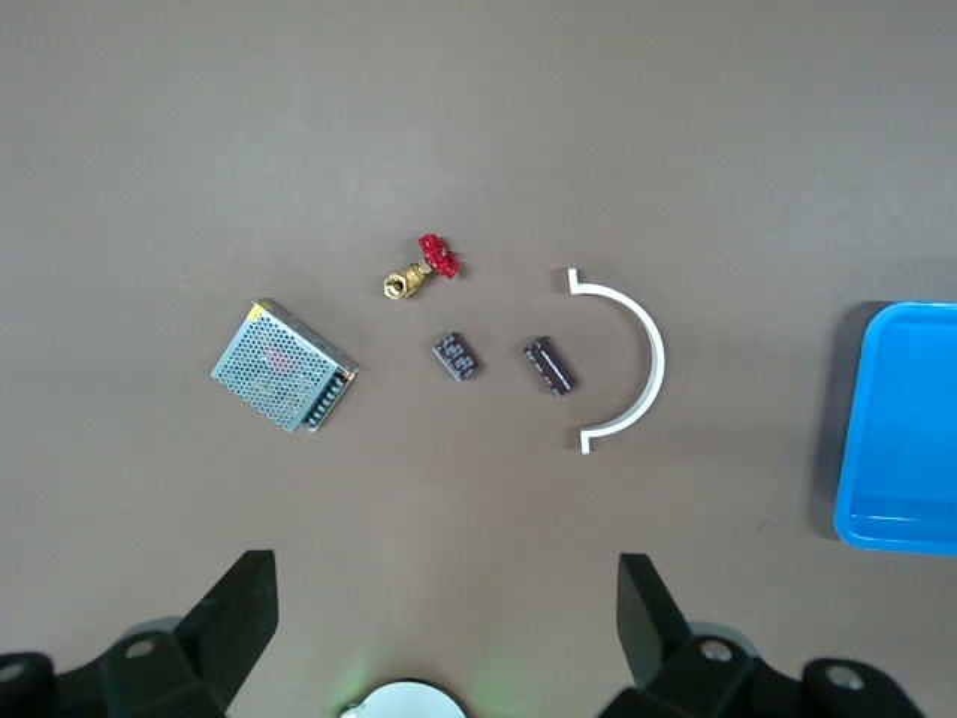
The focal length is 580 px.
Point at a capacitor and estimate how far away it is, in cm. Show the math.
Location: (549, 368)
Edges: (533, 340), (566, 393)
Apparent size = √((566 - 533)² + (393 - 340)²) = 62 px
Real size ≈ 6.6 cm
Depth = focal length × real size / apparent size = 580 × 6.6 / 62 = 61.7 cm
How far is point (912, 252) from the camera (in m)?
0.578
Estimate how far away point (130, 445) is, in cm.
69.6
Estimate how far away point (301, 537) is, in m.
0.702
